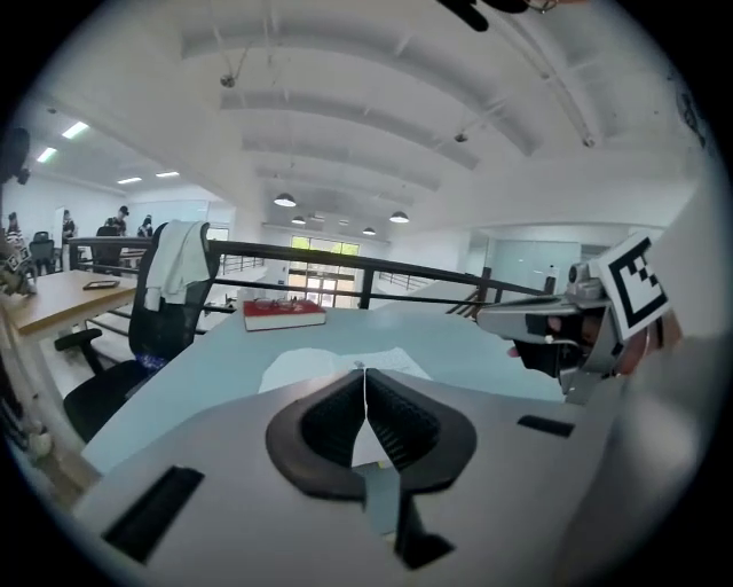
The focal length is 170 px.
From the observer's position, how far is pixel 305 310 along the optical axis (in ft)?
1.946

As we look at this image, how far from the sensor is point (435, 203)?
16.039 feet

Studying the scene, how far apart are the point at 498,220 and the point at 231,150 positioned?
244.12 inches

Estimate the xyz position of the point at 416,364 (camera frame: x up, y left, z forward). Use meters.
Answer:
(-0.191, -0.132, 0.402)

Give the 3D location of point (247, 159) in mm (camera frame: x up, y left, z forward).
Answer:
(3502, 3161, 3520)

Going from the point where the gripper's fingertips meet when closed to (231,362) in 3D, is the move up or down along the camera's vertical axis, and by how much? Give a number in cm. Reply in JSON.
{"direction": "down", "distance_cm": 10.9}

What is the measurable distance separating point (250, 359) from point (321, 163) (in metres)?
5.152

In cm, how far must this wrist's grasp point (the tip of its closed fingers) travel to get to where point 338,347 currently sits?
37.9

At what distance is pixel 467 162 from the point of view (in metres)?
3.217

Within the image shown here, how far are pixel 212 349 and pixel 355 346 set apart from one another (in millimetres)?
377

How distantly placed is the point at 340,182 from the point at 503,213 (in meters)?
4.514

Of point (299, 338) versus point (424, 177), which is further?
point (424, 177)

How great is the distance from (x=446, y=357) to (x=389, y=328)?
0.244 meters

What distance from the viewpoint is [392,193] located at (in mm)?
5281

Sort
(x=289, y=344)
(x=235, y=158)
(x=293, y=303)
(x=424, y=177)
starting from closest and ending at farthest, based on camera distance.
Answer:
(x=289, y=344), (x=293, y=303), (x=235, y=158), (x=424, y=177)

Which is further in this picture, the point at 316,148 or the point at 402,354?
the point at 316,148

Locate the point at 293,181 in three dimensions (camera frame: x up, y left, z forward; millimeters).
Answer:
(3327, 2187, 4673)

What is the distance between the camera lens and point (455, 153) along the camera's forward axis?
9.999 ft

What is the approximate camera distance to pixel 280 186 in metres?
4.862

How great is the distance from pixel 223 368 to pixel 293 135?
476.5 centimetres

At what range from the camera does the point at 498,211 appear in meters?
2.985

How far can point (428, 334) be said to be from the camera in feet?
2.130

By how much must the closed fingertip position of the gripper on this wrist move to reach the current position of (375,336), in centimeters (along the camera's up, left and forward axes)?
(-11.1, -3.0, 45.9)

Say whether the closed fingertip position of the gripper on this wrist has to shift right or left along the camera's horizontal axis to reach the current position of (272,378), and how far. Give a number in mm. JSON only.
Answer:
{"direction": "left", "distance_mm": 188}

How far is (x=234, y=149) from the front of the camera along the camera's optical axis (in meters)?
2.798

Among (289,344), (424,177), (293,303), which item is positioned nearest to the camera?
(289,344)
